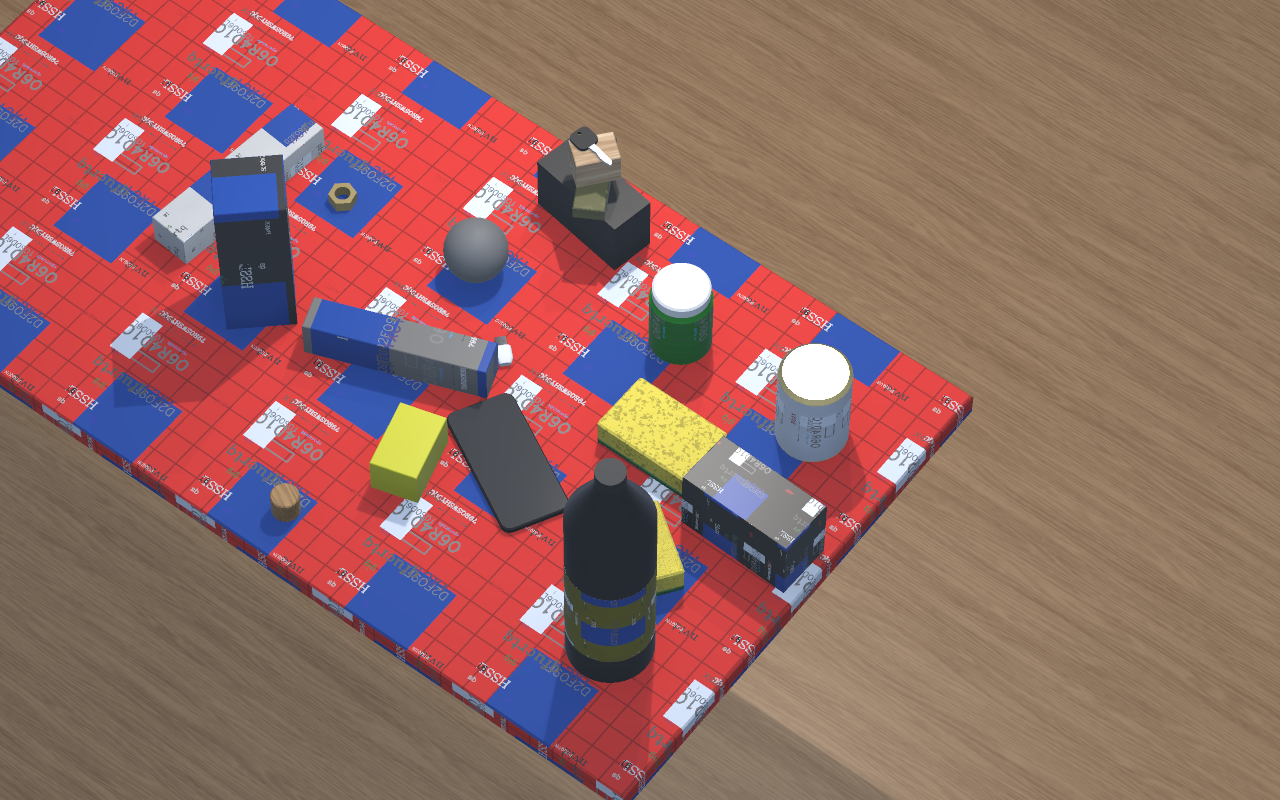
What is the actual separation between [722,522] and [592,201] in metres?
0.381

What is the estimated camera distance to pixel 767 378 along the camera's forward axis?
4.736m

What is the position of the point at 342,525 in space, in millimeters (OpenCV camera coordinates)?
(-293, 124, 4637)

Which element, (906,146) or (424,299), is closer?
(424,299)

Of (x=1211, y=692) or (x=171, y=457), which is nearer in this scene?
(x=171, y=457)

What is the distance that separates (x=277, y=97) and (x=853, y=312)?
910 millimetres

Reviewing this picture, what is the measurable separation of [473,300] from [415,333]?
0.103 m

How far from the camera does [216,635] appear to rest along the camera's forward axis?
208.59 inches

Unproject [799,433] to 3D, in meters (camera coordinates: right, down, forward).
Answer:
(0.157, 0.033, 4.639)

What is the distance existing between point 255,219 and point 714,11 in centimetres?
130.6

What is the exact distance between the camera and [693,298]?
4.670 metres

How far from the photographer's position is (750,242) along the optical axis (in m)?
5.601

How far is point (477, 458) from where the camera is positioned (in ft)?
15.327

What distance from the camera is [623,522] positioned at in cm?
433.2

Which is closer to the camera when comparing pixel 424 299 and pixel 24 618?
pixel 424 299

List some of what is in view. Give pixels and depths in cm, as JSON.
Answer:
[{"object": "box", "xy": [753, 514], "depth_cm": 455.1}]

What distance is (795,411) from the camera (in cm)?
461.1

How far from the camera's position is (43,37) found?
16.299 ft
